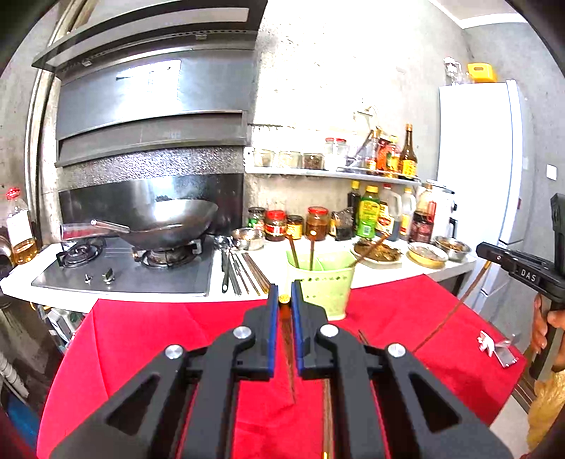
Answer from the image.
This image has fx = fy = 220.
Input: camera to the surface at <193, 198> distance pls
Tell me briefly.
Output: Maybe 80.3 cm.
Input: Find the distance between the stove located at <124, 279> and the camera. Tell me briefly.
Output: The stove located at <124, 279> sits about 50.0 cm away.
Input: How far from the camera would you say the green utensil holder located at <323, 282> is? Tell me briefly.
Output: 40.9 cm.
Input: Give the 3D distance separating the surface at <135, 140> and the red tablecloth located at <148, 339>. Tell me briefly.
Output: It's about 70.8 cm.
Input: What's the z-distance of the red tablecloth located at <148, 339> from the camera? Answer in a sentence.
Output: The camera is 33.5 cm from the red tablecloth located at <148, 339>.
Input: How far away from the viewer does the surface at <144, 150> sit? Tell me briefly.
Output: Roughly 65.0 cm from the viewpoint.
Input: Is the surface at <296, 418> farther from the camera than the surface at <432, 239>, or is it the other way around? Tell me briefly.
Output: That would be the surface at <432, 239>.
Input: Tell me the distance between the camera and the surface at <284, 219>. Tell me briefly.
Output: It's roughly 86.0 cm from the lens.
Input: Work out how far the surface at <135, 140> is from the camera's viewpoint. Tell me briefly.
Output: The camera is 63.1 cm from the surface at <135, 140>.
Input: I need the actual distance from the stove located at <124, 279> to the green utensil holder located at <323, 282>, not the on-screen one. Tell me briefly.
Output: About 54.4 cm, straight-line.
